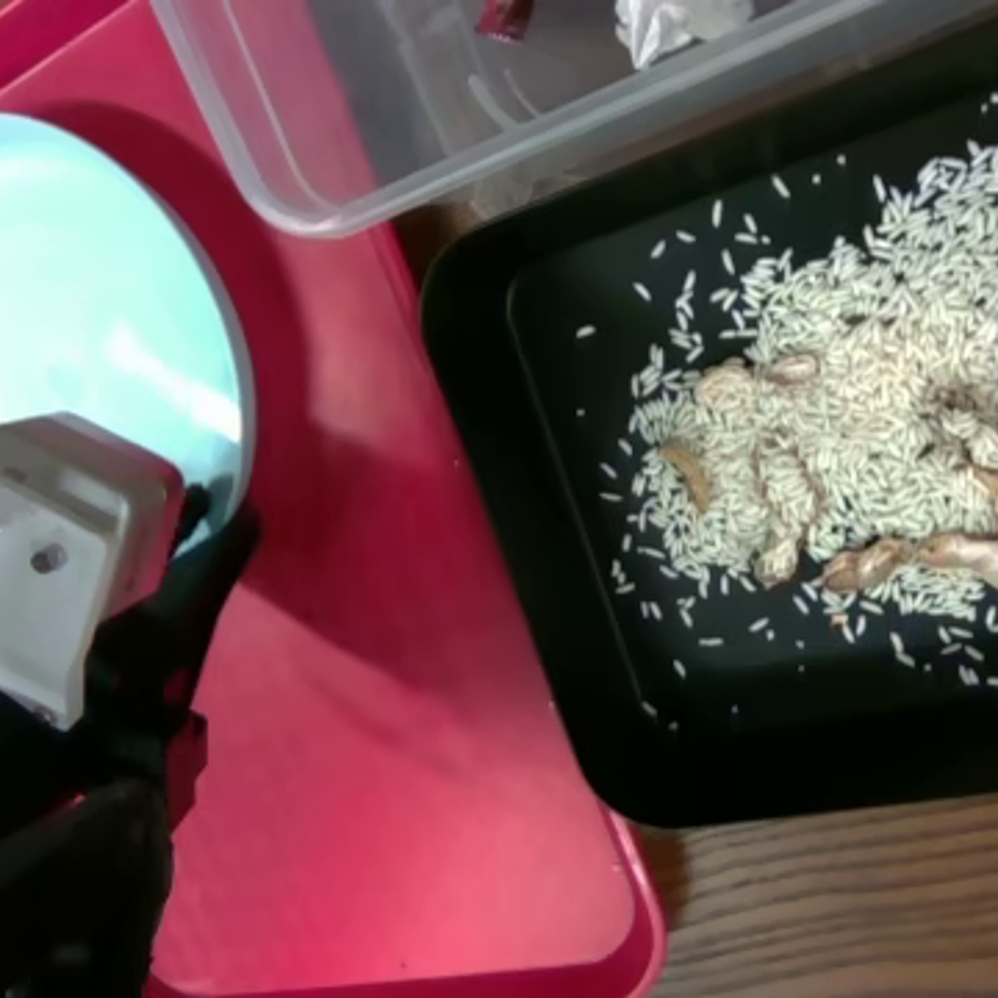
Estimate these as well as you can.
### Say how the jaws should travel, in their own frame, to arrive at the plate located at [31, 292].
8.4 inches to the left, then 0.1 inches up, then 10.3 inches forward

### How far past the fingertips, in the pointing direction, is the red tray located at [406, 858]?
about 7.7 inches

### Distance and direction, both horizontal and vertical, from the gripper's aim to the red tray?
3.1 inches to the left, then 8.3 inches down

